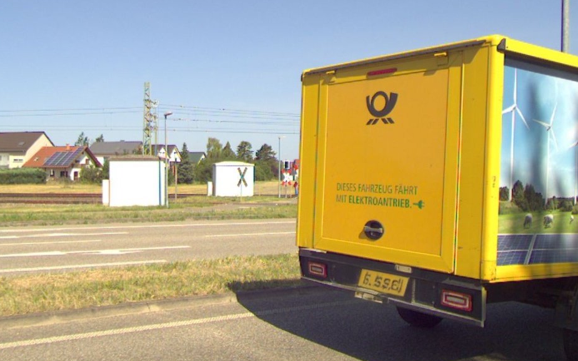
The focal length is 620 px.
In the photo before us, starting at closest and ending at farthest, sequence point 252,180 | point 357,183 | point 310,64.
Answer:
point 357,183 < point 310,64 < point 252,180

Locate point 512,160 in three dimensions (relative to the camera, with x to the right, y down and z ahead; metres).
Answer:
(1.43, -0.13, 4.30)

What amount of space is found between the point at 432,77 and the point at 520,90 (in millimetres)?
869

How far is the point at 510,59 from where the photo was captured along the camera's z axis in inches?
167

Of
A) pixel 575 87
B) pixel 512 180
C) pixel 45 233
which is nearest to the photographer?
pixel 512 180

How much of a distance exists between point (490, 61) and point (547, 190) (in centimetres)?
98

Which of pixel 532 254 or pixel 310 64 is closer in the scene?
pixel 310 64

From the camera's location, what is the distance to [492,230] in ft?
13.7

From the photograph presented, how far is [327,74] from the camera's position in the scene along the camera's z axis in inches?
140

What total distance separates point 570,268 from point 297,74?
7.87ft

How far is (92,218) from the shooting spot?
20.0 m

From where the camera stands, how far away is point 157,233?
15197mm

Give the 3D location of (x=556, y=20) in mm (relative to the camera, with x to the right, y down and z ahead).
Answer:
(5726, -3378, 14521)

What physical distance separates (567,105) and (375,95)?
1915 millimetres

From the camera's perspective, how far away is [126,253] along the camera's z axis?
11.7 meters

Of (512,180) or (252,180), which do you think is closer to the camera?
(252,180)

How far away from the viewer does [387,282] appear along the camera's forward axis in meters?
3.53

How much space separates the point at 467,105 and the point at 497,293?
1.22 meters

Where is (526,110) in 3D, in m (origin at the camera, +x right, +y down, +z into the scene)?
(1.55, -0.45, 4.41)

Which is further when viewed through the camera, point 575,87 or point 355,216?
point 575,87

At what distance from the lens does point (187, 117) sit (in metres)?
4.56

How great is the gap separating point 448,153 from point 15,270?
7643mm

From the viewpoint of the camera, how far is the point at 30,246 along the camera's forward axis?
1207 centimetres
